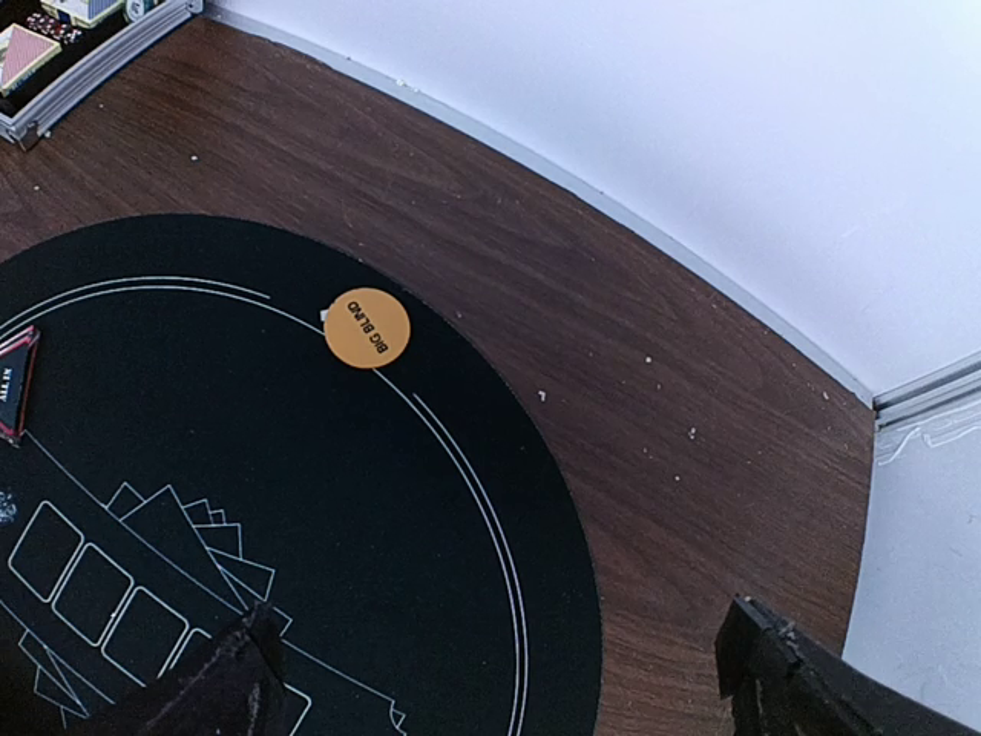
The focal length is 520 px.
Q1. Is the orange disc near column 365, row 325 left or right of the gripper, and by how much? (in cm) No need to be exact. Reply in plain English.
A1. Seen from the wrist camera, the orange disc near column 365, row 325 is offset from the fingertips by 8cm to the left.

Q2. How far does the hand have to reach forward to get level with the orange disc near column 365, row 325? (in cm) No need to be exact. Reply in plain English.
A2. The fingertips would draw level with the orange disc near column 365, row 325 after a forward move of 21cm.

